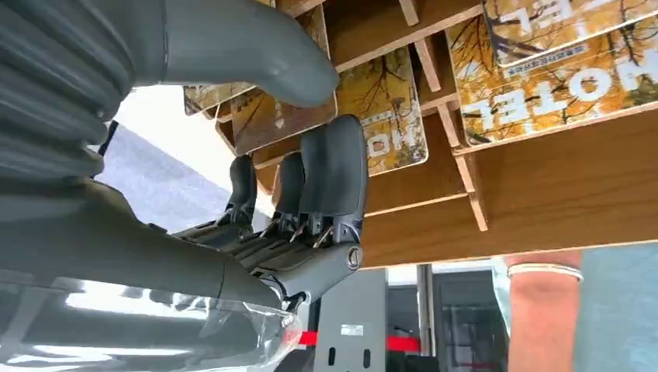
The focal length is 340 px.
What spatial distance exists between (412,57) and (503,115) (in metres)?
0.046

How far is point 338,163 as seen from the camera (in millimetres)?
138

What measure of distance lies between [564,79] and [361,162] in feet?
0.243

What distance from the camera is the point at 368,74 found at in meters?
0.142

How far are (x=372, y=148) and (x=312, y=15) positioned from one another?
0.188ft

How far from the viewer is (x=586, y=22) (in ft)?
0.303

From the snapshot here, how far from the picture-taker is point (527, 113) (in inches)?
4.45

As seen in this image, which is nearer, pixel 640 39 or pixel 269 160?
pixel 640 39

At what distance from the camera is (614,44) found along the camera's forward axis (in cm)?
10.3

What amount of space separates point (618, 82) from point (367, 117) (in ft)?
0.271

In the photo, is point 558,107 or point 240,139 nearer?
point 558,107

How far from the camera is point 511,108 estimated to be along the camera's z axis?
116 mm

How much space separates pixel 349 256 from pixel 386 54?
0.083 m

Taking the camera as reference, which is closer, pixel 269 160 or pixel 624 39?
pixel 624 39

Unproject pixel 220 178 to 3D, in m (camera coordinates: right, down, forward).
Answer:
(-0.133, -0.012, 0.411)

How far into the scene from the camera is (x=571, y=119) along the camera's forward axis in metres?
0.106

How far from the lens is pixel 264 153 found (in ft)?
0.610

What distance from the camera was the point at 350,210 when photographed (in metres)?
0.135

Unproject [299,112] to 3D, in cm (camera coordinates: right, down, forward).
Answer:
(-1.2, -3.2, 14.1)

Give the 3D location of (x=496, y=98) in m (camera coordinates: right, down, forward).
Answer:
(0.059, -0.032, 0.119)

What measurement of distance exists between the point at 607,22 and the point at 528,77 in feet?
0.088
